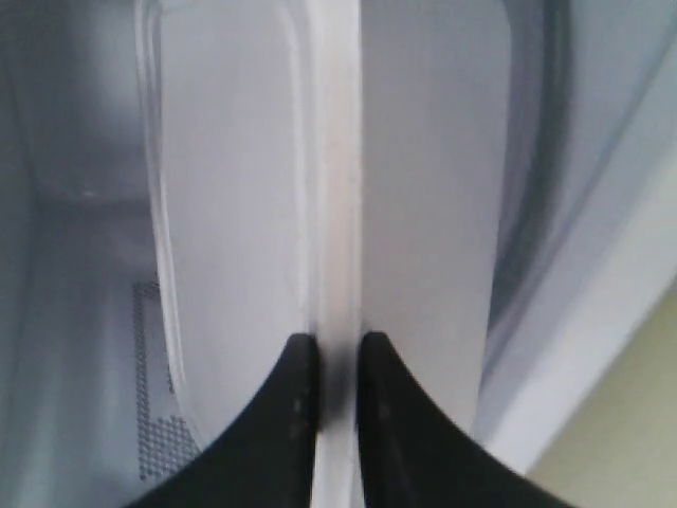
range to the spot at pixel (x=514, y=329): 6.8 in
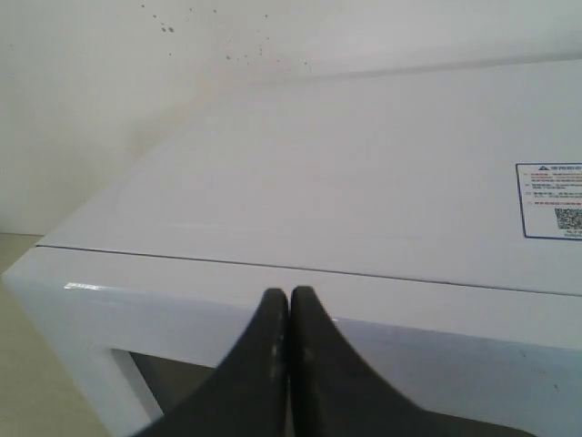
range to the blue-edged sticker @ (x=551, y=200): 8.3 in
